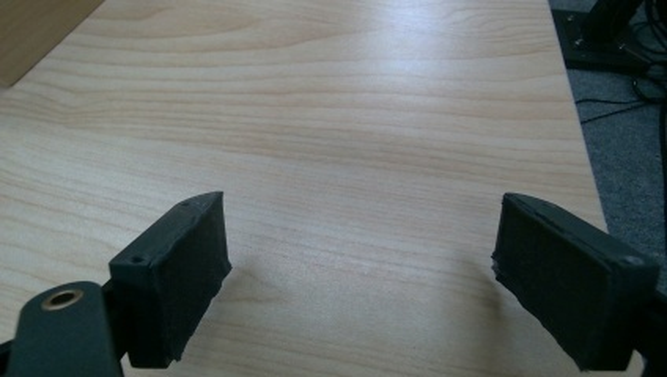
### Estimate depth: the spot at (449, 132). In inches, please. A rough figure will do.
The camera is 5 in from the spot at (449, 132).

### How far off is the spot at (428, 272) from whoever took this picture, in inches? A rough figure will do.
Roughly 4 in from the viewpoint.

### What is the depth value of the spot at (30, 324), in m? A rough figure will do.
Around 0.05 m.

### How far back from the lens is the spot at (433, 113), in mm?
Around 141 mm.

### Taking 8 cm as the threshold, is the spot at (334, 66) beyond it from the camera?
yes

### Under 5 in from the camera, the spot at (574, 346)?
yes

